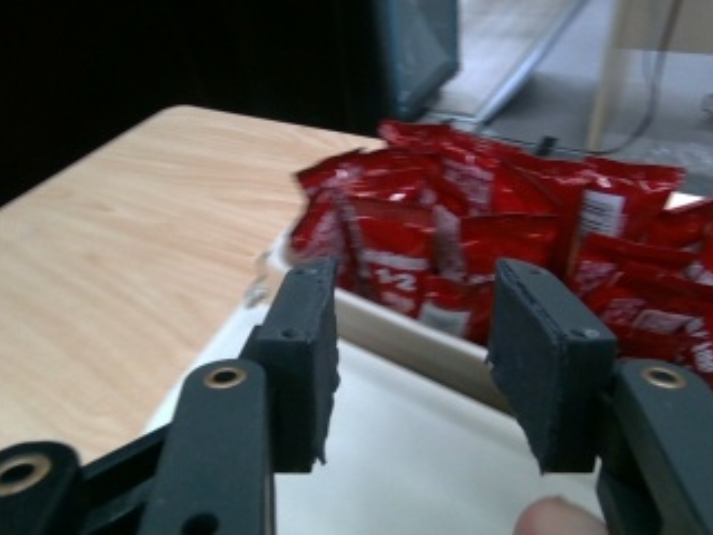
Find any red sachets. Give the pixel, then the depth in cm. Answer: (x=573, y=239), 14 centimetres
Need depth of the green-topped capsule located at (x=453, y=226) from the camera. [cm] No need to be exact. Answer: I don't see any green-topped capsule in this image.
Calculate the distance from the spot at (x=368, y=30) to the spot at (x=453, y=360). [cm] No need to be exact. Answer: About 140 centimetres.
